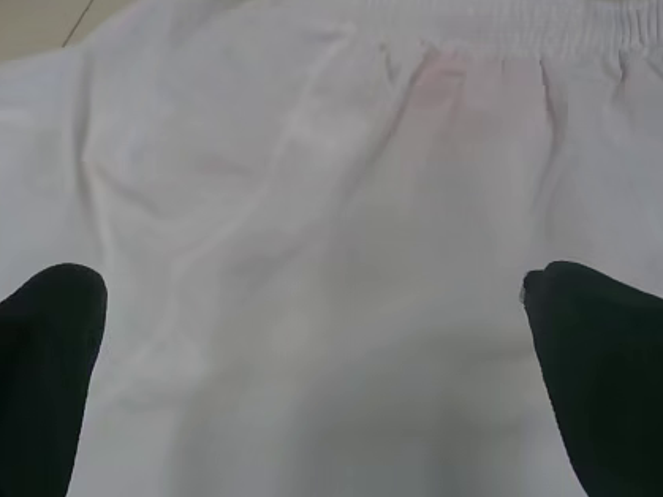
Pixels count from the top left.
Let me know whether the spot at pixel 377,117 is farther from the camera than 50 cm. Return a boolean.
false

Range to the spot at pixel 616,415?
~8.1 cm

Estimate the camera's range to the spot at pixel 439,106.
~25.4 cm

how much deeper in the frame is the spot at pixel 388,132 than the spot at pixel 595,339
~16.7 cm

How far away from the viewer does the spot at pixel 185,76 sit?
~28.0 cm

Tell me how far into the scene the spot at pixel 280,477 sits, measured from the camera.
~18.9 cm

